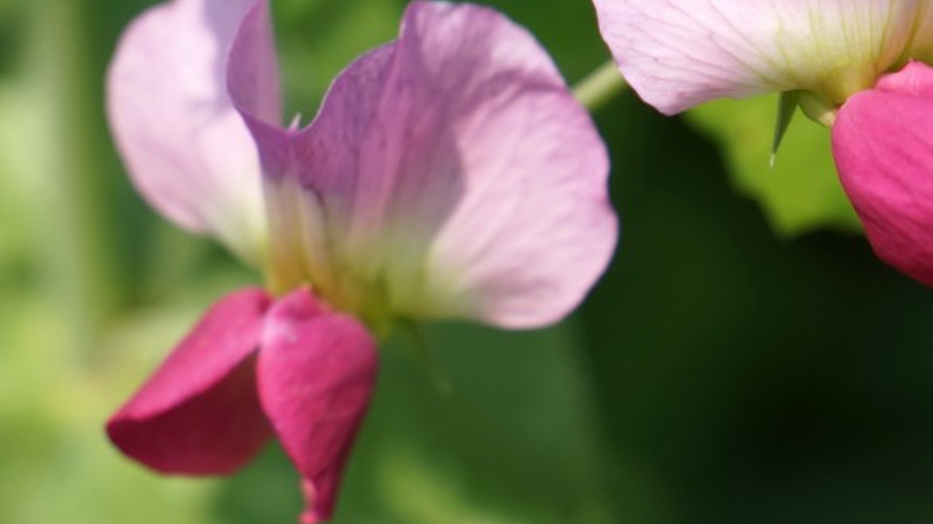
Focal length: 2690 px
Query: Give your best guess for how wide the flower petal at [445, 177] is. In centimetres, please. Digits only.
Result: 2.0
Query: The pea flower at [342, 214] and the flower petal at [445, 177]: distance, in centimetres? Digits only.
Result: 0.7
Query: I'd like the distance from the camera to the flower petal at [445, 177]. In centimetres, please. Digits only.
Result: 15.8
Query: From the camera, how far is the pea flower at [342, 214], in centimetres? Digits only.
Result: 16.0
